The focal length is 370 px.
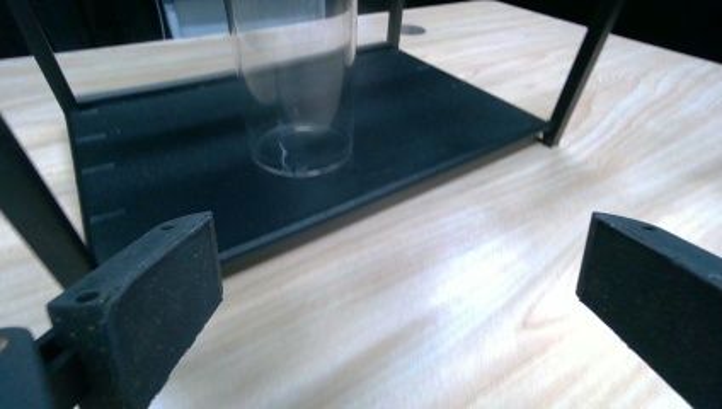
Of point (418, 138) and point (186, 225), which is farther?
point (418, 138)

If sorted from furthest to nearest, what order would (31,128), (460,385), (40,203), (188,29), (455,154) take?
(188,29)
(31,128)
(455,154)
(460,385)
(40,203)

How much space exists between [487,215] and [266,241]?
126 mm

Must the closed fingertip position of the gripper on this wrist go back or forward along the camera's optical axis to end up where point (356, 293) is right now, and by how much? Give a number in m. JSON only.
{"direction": "forward", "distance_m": 0.057}

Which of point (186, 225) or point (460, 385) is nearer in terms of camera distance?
point (186, 225)

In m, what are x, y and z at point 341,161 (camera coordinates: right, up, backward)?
(-0.011, 0.026, -0.224)

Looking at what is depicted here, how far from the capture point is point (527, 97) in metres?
0.34

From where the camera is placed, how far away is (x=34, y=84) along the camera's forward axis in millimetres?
321

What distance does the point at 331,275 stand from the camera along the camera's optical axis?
0.18 metres

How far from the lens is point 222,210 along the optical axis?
0.19 metres

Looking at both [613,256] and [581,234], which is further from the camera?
[581,234]

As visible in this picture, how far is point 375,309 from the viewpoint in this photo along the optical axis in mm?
164

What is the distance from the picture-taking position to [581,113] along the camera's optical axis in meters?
0.32

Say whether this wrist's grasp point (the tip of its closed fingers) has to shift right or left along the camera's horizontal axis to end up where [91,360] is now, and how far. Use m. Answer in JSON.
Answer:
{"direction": "left", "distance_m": 0.052}

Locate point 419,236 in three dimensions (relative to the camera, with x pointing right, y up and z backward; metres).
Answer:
(0.033, -0.017, -0.200)

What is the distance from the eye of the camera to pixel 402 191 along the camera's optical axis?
0.23 meters

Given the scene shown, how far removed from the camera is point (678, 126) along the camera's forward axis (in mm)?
308

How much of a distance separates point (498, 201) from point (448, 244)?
0.171ft

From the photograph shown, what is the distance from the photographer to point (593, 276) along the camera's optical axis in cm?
8.9

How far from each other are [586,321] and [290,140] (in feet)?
0.55

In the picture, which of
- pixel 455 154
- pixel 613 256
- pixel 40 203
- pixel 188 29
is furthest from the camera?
pixel 188 29

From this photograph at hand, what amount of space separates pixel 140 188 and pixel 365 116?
15.4 cm

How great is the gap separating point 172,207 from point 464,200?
16.4cm

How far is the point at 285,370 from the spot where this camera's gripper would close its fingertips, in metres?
0.08

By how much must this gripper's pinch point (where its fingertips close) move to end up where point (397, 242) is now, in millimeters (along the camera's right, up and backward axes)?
(10, -14, -83)

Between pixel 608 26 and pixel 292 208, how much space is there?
0.710 ft

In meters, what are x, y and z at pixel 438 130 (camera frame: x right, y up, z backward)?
(0.056, 0.052, -0.262)
